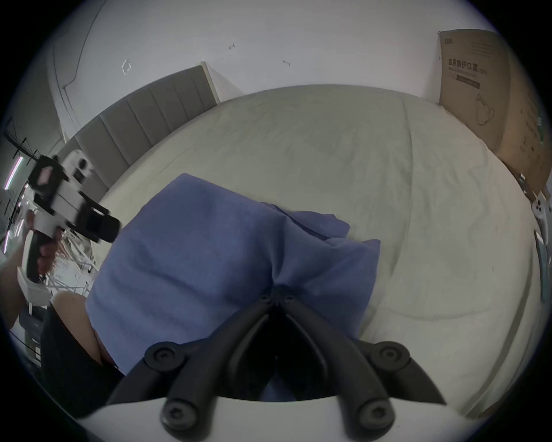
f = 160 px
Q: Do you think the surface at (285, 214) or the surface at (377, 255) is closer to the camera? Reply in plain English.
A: Of the surface at (285, 214) and the surface at (377, 255), the one in front from the camera's view is the surface at (377, 255).
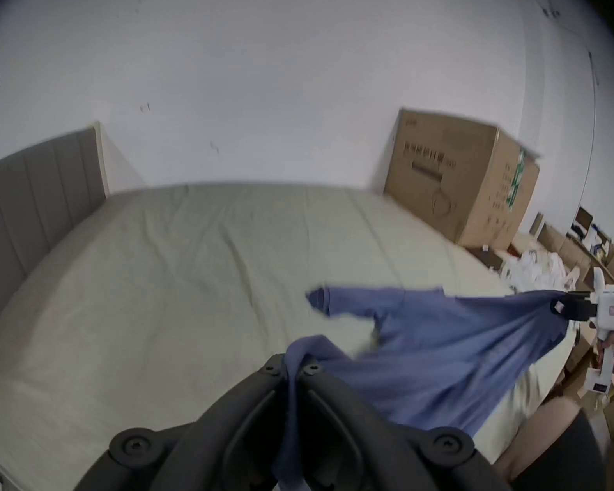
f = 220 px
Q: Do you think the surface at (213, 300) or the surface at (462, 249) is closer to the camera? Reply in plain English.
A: Of the surface at (213, 300) and the surface at (462, 249), the one in front from the camera's view is the surface at (213, 300).
